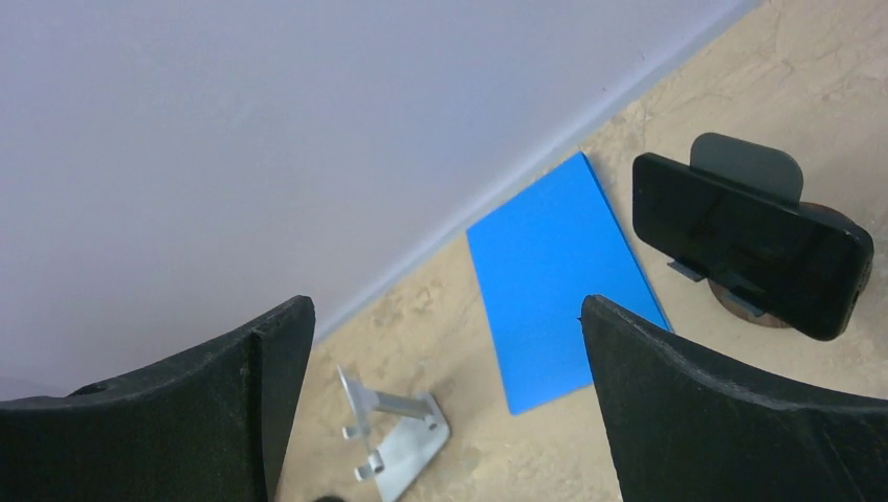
how big is the black phone lengthwise
Report lengths in metres. Just the number. 0.14
Give me the range from the camera to the small round-based phone stand. Report lengths in metres. Just the number. 0.24
